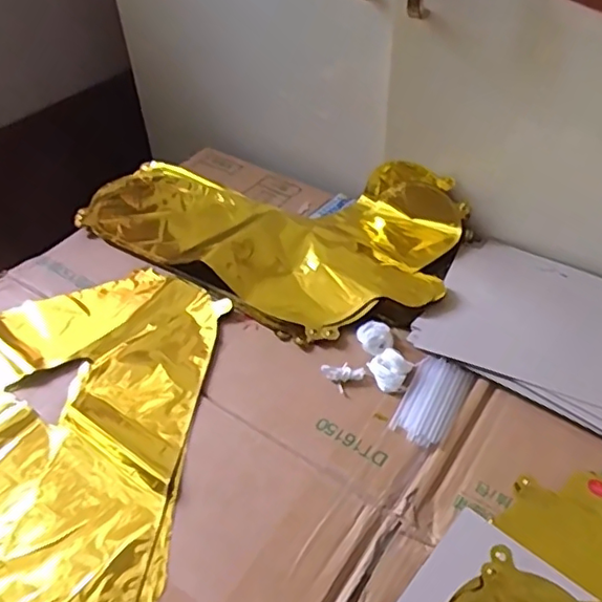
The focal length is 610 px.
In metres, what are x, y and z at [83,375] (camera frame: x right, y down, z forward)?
(-0.196, 0.067, 0.550)

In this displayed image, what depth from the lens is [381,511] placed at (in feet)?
1.49

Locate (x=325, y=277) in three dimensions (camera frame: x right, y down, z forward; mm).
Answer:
(25, -24, 616)

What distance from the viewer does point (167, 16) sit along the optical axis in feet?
3.47

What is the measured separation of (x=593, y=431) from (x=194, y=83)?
949 mm

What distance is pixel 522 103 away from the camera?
2.024 feet

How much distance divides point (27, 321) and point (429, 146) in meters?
0.46

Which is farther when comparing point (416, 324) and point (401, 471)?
point (416, 324)

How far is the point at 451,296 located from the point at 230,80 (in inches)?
31.59

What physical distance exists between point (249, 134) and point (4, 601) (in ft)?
3.38

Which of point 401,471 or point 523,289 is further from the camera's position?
point 523,289

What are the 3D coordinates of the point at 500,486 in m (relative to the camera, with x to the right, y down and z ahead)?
(0.151, 0.140, 0.463)

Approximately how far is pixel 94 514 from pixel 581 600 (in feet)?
1.12

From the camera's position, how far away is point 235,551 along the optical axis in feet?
1.42

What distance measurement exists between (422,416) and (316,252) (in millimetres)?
222

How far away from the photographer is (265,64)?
1.23 m

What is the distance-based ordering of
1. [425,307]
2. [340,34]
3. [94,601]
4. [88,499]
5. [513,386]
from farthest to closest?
[340,34] → [425,307] → [513,386] → [88,499] → [94,601]

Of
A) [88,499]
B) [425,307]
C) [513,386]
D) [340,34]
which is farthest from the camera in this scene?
[340,34]

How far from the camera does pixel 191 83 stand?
1.15 meters

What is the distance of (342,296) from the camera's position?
598mm

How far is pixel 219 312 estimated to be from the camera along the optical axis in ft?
1.97

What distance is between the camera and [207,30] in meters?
1.13
